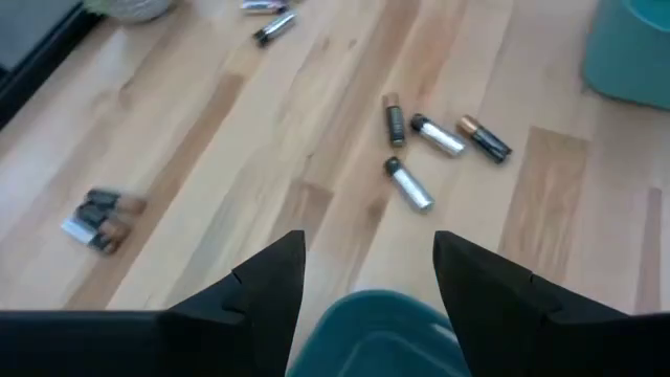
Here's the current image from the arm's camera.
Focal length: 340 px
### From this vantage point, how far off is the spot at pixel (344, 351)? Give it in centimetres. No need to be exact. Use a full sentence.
In this image, the depth of the spot at pixel (344, 351) is roughly 23 centimeters.

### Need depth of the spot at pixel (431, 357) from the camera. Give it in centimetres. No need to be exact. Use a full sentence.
The spot at pixel (431, 357) sits 23 centimeters from the camera.

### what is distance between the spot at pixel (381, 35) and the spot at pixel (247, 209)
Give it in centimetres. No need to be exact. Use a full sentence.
The direct distance between the spot at pixel (381, 35) and the spot at pixel (247, 209) works out to 22 centimeters.

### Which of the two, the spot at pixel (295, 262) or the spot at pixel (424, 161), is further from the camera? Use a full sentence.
Looking at the spot at pixel (295, 262) and the spot at pixel (424, 161), the one further back is the spot at pixel (424, 161).

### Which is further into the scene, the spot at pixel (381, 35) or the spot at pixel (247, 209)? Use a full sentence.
Comparing the spot at pixel (247, 209) and the spot at pixel (381, 35), the more distant object is the spot at pixel (381, 35).

